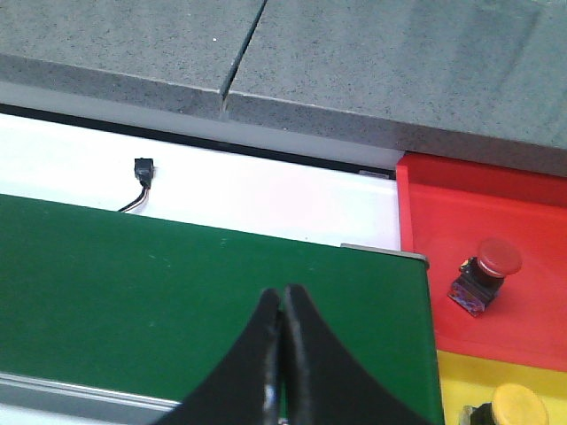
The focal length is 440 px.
Is the red button at <499, 257> small enough across to fit a 7 centimetres opening? True or false?
True

